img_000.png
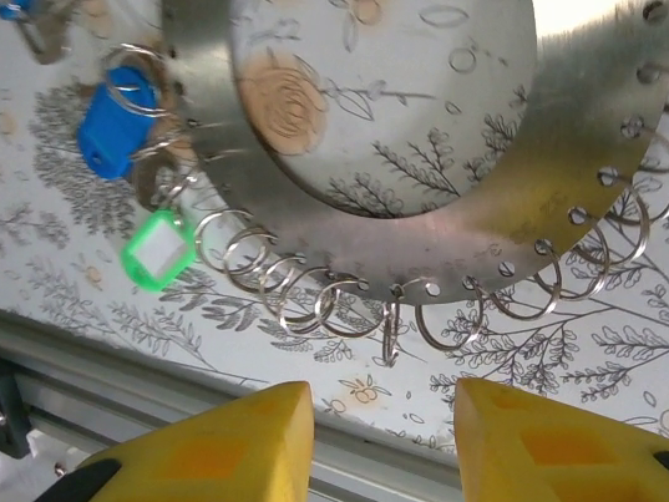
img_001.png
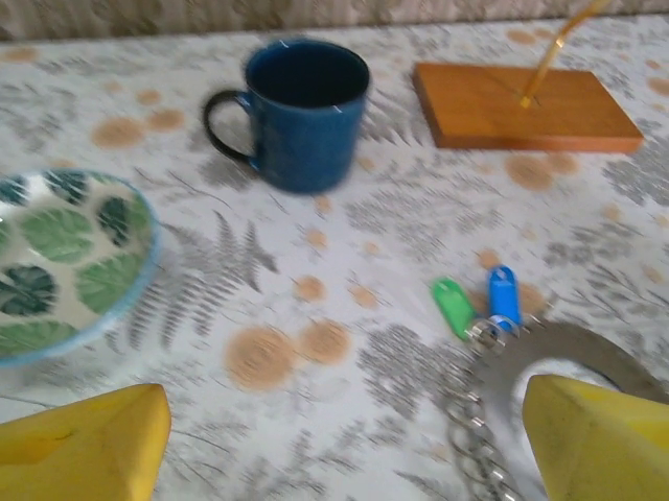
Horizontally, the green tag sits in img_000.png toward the left.
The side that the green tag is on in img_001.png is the right.
